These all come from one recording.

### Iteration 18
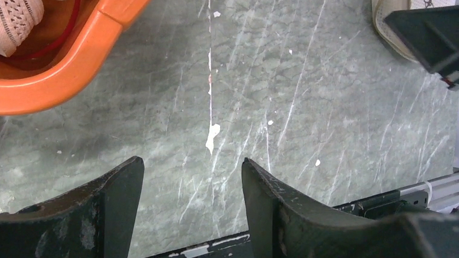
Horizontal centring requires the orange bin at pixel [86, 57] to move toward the right.
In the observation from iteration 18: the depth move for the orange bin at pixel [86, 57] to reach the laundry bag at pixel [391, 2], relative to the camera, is farther
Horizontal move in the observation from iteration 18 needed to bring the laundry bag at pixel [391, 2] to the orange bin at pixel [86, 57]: left.

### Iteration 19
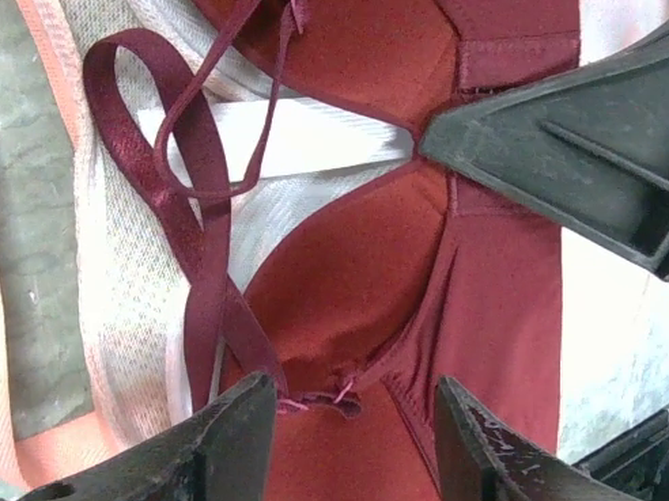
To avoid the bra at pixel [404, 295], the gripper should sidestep left.
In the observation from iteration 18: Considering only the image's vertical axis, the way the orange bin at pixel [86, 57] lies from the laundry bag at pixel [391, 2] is down.
